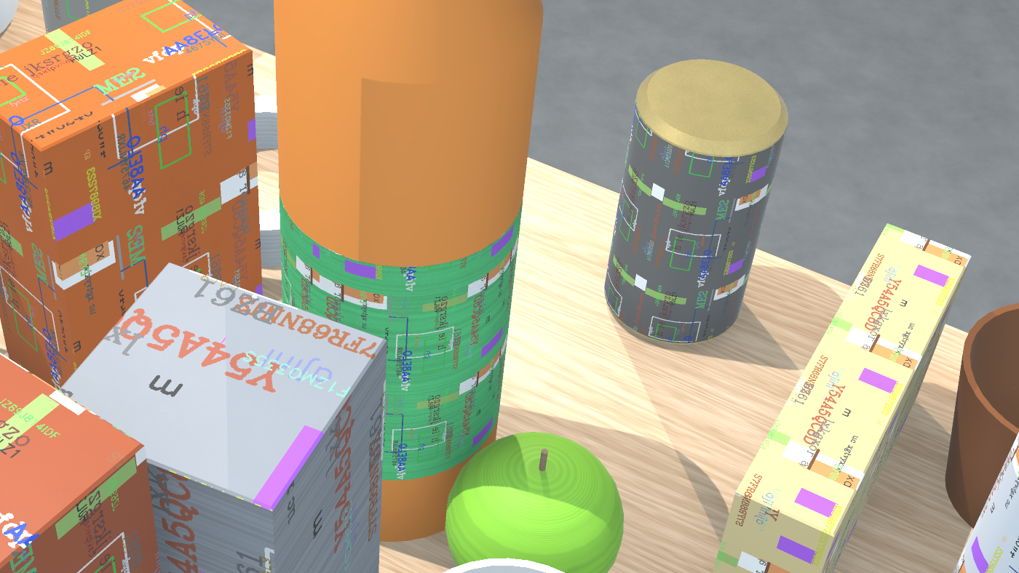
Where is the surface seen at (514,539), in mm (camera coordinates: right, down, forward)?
(2, 94, 580)

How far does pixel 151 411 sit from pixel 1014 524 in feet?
0.97

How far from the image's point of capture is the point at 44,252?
0.60 meters

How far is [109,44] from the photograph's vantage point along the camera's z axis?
23.85 inches

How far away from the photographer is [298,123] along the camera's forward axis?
51.0cm

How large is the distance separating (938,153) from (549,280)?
1.59m

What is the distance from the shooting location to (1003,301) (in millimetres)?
2008

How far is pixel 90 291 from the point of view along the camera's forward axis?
618 millimetres

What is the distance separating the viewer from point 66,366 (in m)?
0.64

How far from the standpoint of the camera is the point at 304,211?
0.53 m

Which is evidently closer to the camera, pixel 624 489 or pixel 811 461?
pixel 811 461

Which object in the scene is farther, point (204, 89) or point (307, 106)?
point (204, 89)

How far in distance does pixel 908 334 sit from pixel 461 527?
0.19m

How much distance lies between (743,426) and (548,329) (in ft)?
0.34

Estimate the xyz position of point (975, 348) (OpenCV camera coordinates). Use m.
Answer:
(0.195, 0.026, 0.654)

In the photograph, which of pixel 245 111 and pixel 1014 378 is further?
pixel 1014 378

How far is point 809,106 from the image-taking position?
7.471 feet

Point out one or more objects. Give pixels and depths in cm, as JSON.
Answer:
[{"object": "can", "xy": [693, 199], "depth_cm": 66.8}]
